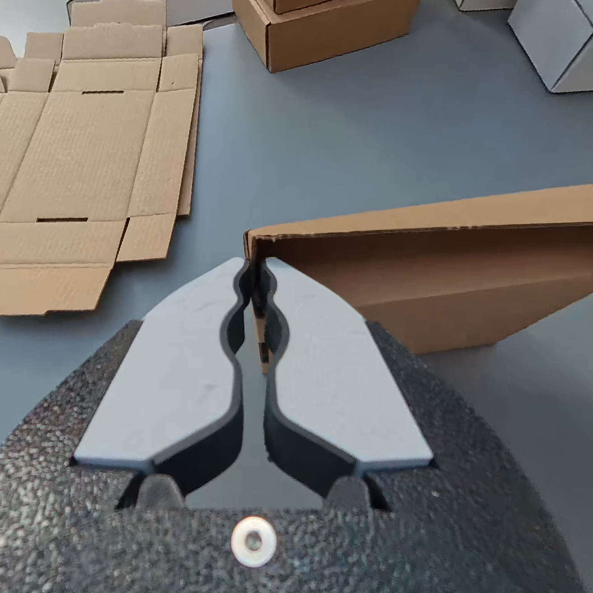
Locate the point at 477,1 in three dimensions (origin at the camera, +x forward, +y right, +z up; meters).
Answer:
(0.388, 0.178, 0.297)

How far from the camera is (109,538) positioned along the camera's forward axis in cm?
4.7

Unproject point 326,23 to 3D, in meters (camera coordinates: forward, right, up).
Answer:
(0.330, 0.024, 0.245)

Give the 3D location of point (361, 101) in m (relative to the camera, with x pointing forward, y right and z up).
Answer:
(0.336, 0.056, 0.176)

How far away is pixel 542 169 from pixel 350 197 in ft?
0.51

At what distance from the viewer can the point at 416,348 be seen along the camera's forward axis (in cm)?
21.9

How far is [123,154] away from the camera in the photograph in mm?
290

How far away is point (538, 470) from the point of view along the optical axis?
22.1 centimetres

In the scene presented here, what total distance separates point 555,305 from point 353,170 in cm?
18.1

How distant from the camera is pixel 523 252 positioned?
150 millimetres

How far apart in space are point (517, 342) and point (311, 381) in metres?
0.22

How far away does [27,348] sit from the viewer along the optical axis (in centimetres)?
22.6

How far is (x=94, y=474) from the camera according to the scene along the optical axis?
0.189ft

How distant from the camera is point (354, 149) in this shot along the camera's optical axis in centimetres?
31.3

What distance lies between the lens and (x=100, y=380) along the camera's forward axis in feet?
0.24
